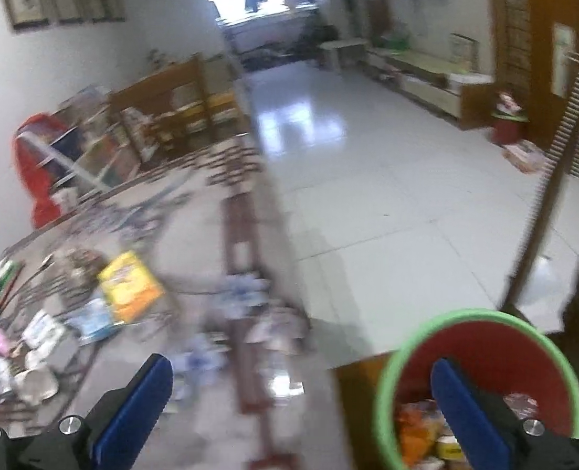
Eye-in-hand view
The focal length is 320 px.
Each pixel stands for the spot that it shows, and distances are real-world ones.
The spot at pixel (290, 82) and the spot at pixel (298, 455) sit about 4.63 m from each other.
The spot at pixel (478, 302) and the spot at pixel (305, 452) sit about 1.11 m from each other.
The spot at pixel (441, 185) and the spot at pixel (528, 125) sit about 0.96 m from each other.
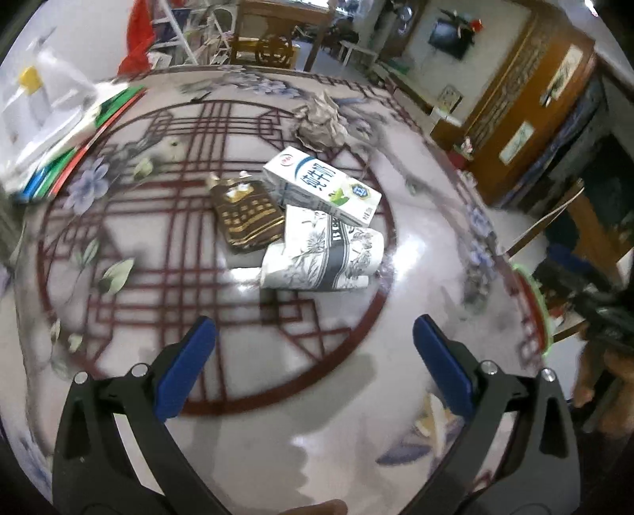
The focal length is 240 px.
The spot at pixel (404, 88) and the spot at pixel (495, 330) sit about 3.20 m from each other.
The spot at pixel (434, 67) and the spot at pixel (239, 291) sit about 3.61 m from each other.
The spot at pixel (399, 424) and the spot at pixel (432, 227) sit about 0.24 m from each other.
